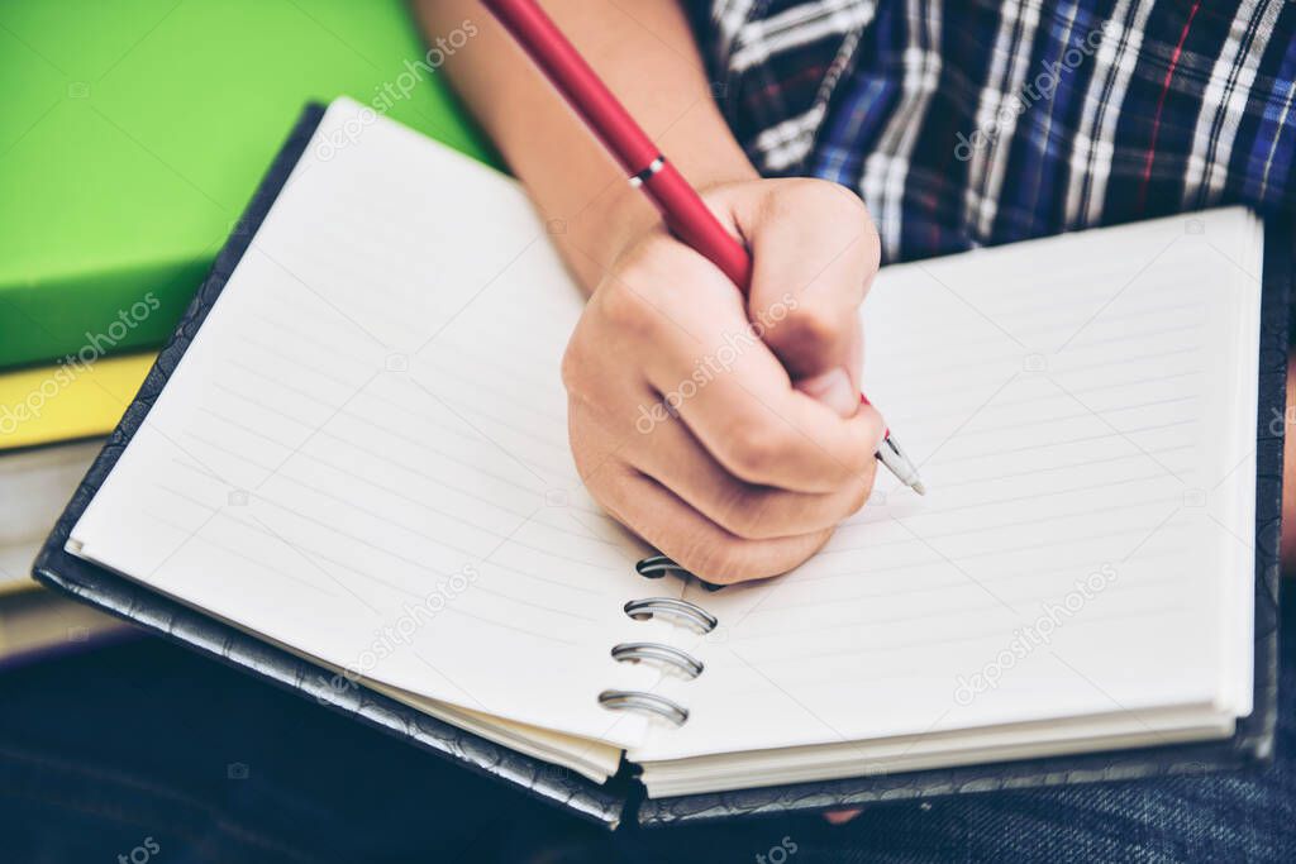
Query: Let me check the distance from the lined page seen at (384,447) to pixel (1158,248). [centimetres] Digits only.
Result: 19
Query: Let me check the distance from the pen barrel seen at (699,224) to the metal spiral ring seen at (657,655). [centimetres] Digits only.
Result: 9
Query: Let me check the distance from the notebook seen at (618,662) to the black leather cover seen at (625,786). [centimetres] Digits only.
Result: 3
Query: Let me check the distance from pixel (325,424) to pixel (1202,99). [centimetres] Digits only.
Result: 22
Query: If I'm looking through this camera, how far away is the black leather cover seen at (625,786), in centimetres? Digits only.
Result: 33
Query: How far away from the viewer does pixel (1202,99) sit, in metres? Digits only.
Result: 0.36
